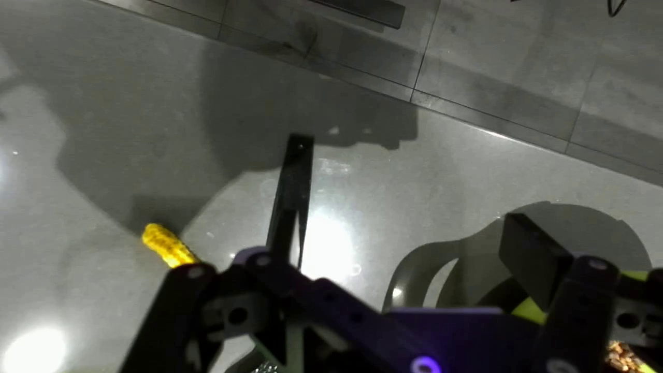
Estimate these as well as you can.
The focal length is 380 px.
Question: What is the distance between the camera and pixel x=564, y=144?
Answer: 4.3 ft

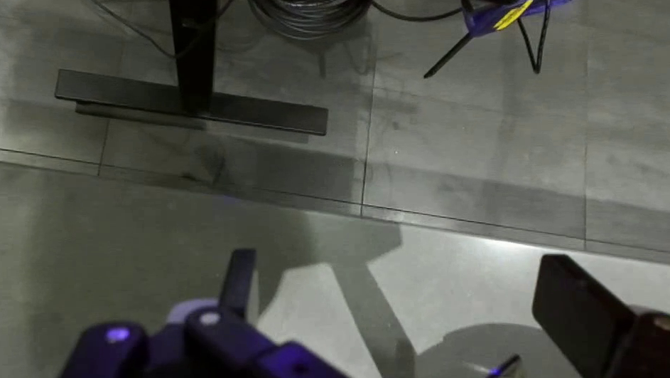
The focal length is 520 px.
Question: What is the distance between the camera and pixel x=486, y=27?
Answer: 1.7 ft

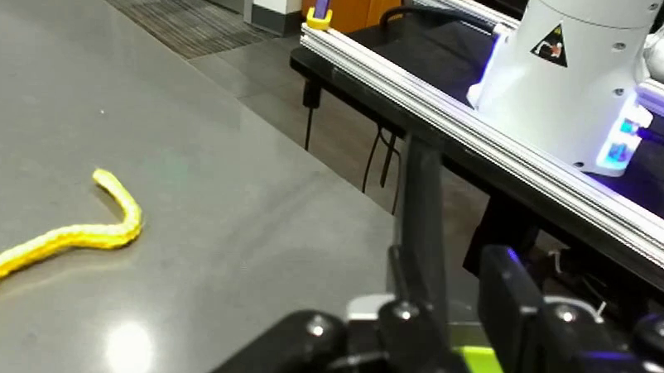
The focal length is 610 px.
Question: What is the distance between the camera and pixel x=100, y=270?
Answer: 1.1 ft

